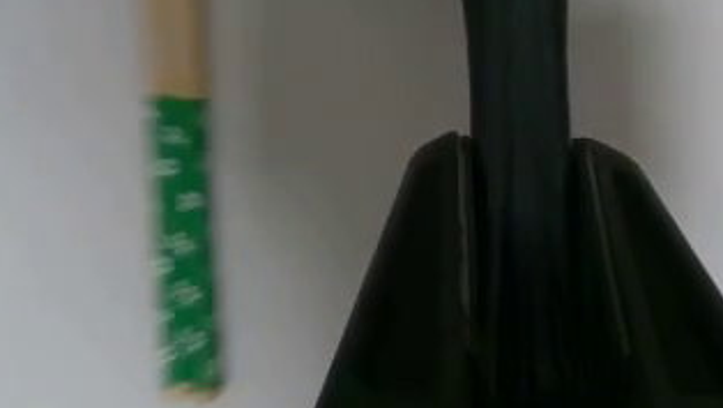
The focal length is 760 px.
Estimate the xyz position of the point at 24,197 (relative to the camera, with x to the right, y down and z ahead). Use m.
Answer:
(-0.087, -0.002, 0.211)

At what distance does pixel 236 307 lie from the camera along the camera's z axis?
0.205m

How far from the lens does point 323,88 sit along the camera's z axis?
0.198 m

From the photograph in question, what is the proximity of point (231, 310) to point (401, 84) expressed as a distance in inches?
2.91

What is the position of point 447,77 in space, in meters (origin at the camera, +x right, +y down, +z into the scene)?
(0.022, -0.032, 0.189)

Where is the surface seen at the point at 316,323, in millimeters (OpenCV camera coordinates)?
(-11, 31, 202)

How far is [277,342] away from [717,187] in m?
0.120

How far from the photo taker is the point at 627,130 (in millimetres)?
178

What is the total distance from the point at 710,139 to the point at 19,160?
0.585 ft

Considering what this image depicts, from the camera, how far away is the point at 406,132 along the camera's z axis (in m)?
0.194

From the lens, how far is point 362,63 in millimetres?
196

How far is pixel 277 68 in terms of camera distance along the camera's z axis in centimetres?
20.0

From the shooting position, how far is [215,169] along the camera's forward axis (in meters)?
0.204

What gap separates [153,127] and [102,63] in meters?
0.023

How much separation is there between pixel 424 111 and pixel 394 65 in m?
0.014

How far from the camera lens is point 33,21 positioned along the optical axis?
209mm

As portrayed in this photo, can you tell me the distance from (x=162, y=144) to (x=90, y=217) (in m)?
0.028

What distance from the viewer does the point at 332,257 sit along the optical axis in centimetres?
20.0
